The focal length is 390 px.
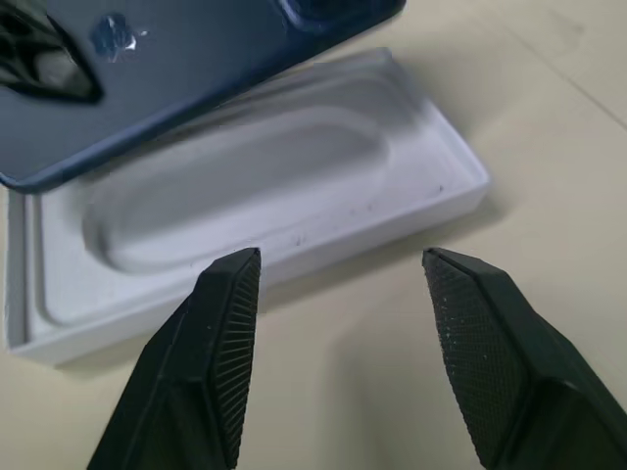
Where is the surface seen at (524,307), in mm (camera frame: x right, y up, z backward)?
(38, -13, -67)

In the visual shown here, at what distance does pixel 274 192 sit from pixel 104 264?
80 mm

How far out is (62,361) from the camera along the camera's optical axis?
5.63 inches

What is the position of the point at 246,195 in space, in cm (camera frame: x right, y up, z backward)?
(-2.9, 1.8, -18.0)

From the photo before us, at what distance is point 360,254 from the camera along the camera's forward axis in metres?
0.159

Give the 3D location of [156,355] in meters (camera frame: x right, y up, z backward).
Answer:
(-0.024, -0.020, -0.062)

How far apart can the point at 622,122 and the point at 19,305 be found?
29.8 cm

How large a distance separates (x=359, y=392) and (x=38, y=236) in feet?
0.507

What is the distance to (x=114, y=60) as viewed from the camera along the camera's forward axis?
5.41 inches

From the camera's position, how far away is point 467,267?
0.259 feet

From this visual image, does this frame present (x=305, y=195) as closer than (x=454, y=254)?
No

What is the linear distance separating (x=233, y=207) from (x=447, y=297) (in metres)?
0.115

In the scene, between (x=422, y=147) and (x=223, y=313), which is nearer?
(x=223, y=313)

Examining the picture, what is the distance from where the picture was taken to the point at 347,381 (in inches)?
4.97

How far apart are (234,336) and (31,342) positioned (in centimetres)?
11.5

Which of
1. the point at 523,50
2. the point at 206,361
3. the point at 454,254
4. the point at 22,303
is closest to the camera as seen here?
the point at 206,361

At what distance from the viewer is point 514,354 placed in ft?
0.199

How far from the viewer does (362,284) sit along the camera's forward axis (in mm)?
151

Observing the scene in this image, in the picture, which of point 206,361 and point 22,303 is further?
point 22,303

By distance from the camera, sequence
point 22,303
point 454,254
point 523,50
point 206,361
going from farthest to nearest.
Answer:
point 523,50
point 22,303
point 454,254
point 206,361

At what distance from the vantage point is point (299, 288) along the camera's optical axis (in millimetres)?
153

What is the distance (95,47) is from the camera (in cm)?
13.7
